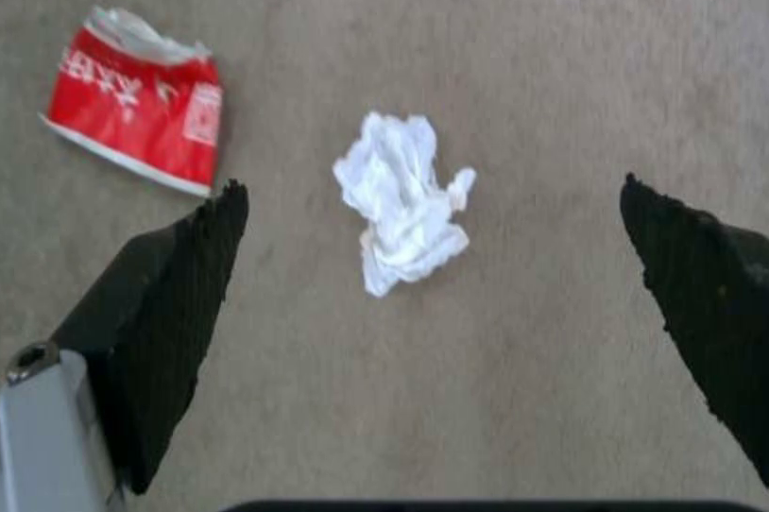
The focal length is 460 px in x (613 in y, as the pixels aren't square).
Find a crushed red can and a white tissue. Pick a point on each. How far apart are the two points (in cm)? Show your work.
Crushed red can: pixel (136, 93), depth ~ 38.5 cm
White tissue: pixel (385, 174), depth ~ 35.4 cm
Difference across the image ~ 21.7 cm
Depth difference = 38.5 - 35.4 = 3.1 cm
Distance = sqrt(difference across the image**2 + depth difference**2) = sqrt(21.7**2 + 3.1**2) = 21.9 cm
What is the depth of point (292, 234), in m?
0.365
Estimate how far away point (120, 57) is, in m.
0.379
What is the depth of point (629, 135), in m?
0.375
